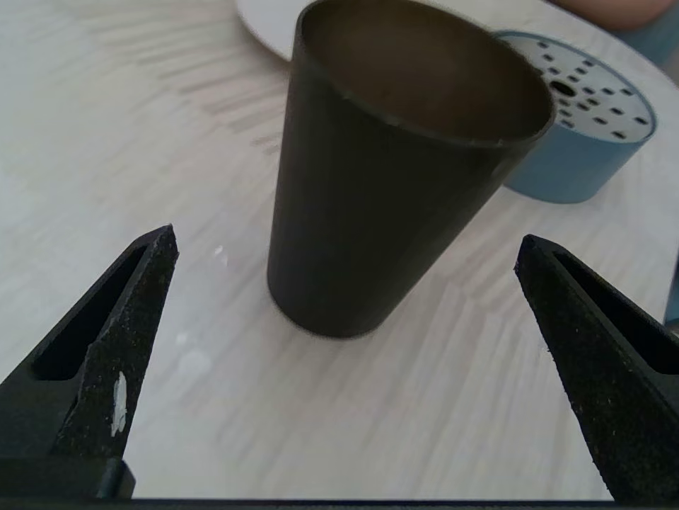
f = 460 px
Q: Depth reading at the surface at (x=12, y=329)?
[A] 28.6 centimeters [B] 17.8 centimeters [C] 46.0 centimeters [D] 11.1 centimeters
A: B
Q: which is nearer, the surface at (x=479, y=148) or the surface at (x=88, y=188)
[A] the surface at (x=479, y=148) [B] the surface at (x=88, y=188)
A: A
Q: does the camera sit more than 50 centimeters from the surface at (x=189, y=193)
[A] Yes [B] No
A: B
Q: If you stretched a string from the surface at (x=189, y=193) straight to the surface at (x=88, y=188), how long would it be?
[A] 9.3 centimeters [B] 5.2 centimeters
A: B
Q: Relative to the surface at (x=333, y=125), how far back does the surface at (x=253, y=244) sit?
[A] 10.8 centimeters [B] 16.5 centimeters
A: A
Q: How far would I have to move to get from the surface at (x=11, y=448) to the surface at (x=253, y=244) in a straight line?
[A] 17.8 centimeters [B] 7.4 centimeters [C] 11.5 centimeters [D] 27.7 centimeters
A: A
